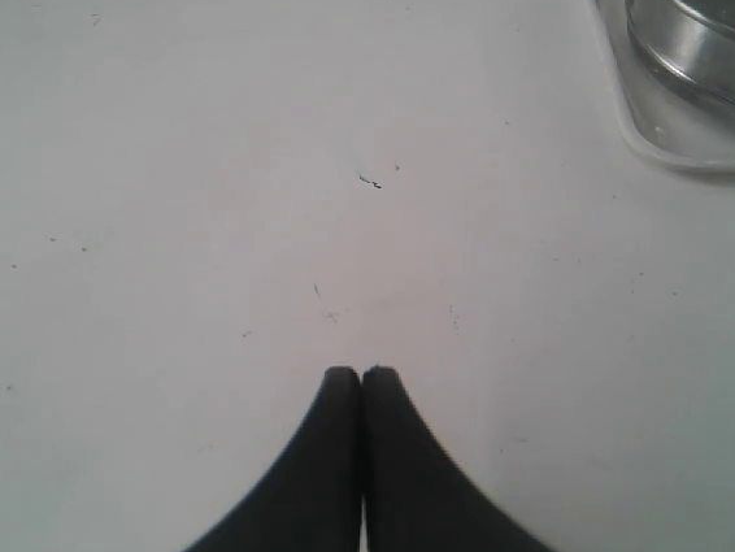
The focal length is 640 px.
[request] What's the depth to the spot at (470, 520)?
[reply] Roughly 72 mm
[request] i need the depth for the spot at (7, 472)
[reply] Roughly 225 mm
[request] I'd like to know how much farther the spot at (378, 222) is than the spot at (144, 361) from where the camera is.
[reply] Roughly 42 mm
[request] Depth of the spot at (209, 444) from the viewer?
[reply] Roughly 227 mm
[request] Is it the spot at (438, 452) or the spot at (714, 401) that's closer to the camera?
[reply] The spot at (438, 452)
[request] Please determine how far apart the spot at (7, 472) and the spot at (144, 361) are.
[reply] Roughly 58 mm
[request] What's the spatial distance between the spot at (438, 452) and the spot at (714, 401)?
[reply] Roughly 179 mm
